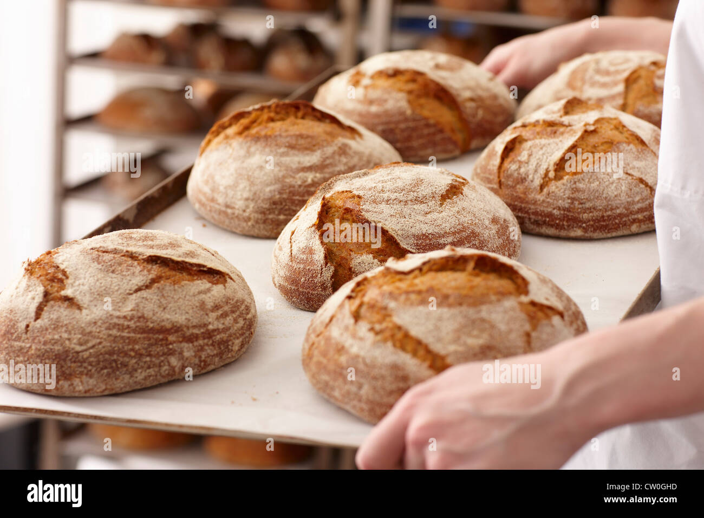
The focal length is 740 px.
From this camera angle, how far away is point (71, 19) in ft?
15.0

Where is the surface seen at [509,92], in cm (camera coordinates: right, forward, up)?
(47, 220, 49)

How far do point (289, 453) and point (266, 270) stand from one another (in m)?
1.07

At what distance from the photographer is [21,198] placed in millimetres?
4527

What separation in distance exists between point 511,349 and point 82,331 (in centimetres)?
60

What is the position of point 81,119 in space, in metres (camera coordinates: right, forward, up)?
(-1.49, 4.08, 0.77)

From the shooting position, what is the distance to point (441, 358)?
0.96 metres

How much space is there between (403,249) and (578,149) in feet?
1.75

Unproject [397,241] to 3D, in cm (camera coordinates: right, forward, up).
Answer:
(8, 129, 3)

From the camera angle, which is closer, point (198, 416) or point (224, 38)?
point (198, 416)

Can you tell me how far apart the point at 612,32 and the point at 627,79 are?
0.33m

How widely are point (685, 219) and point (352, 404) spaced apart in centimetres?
67

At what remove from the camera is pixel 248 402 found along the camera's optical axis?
3.50 feet

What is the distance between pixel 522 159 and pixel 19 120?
3735mm

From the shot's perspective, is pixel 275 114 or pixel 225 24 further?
pixel 225 24

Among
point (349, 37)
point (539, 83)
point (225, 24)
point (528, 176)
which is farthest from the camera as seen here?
point (225, 24)

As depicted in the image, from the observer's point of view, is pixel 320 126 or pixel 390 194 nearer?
pixel 390 194

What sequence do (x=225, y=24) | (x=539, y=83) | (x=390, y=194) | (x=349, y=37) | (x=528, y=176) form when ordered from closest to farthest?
(x=390, y=194) → (x=528, y=176) → (x=539, y=83) → (x=349, y=37) → (x=225, y=24)

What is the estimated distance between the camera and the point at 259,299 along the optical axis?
1380 mm

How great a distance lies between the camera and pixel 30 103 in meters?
4.40

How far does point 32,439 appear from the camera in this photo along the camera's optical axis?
8.77 ft

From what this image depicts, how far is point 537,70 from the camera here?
2293 mm

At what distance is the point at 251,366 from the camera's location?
46.0 inches
